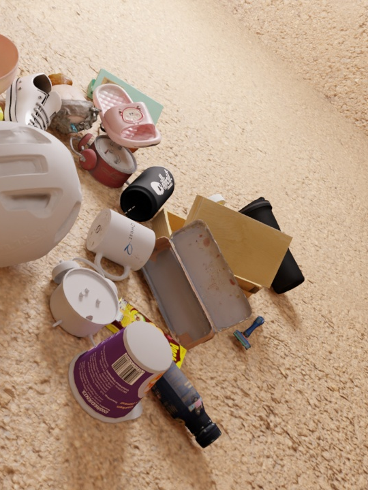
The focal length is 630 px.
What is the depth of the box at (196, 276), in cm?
113.7
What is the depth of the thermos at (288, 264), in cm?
147.0
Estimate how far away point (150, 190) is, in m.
1.27
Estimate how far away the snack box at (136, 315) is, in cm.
105.6
